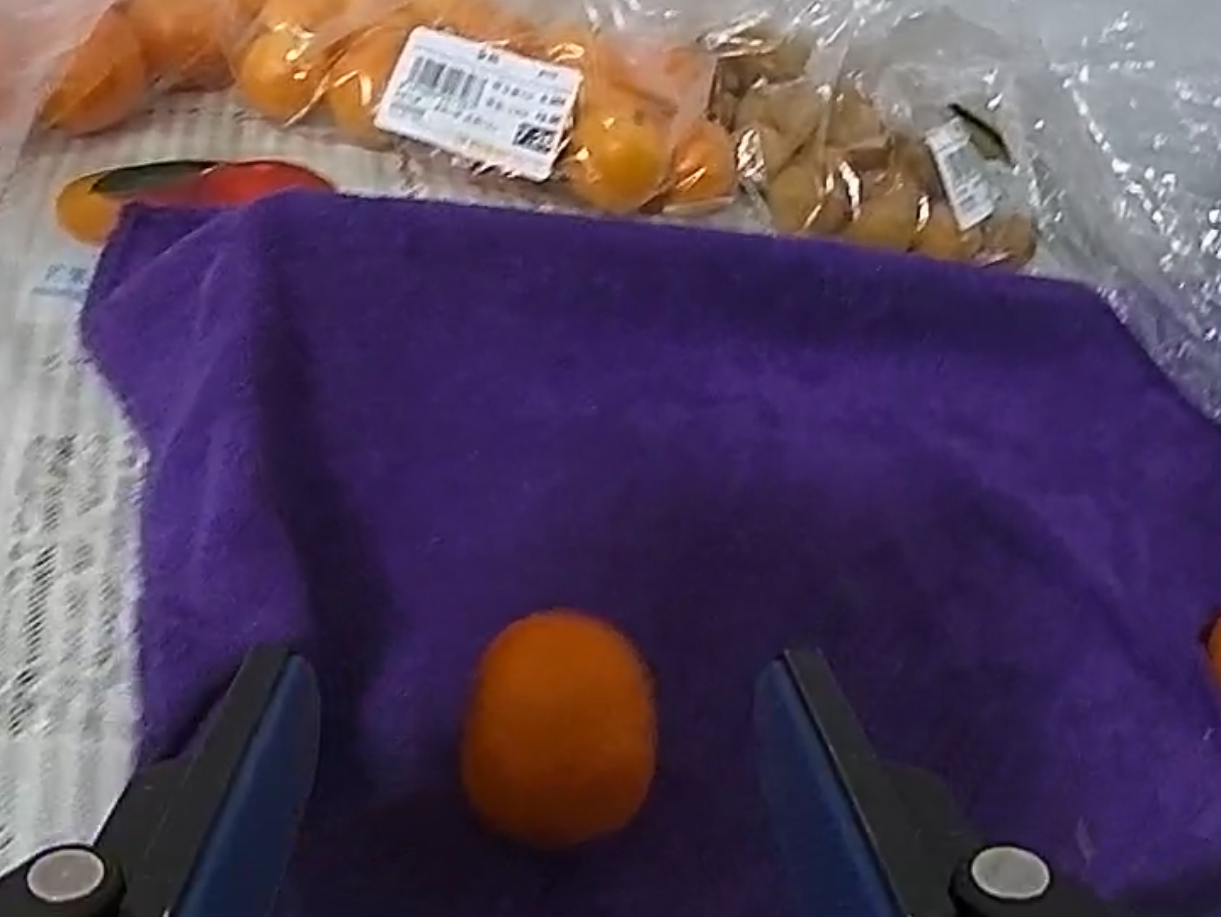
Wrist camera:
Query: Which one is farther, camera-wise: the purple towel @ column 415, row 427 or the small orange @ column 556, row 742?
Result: The purple towel
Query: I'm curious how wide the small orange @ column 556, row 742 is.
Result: About 3.3 cm
